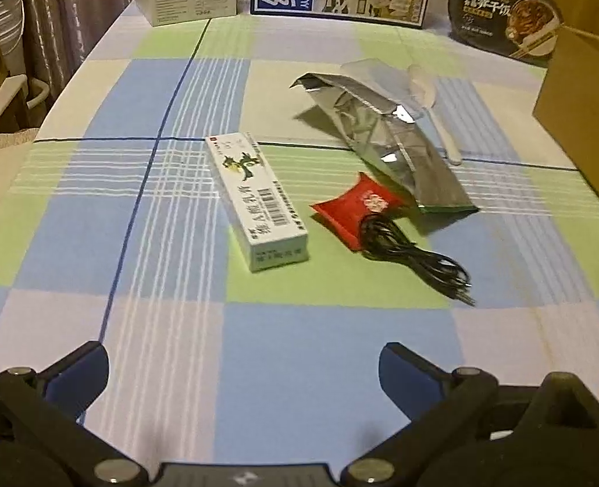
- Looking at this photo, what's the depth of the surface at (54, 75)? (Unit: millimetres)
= 1386
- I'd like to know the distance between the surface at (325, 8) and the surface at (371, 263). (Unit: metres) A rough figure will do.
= 0.48
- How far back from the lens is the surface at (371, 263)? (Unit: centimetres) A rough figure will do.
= 29
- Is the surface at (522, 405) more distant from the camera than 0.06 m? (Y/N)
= Y
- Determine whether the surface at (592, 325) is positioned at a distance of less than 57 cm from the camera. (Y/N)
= Y
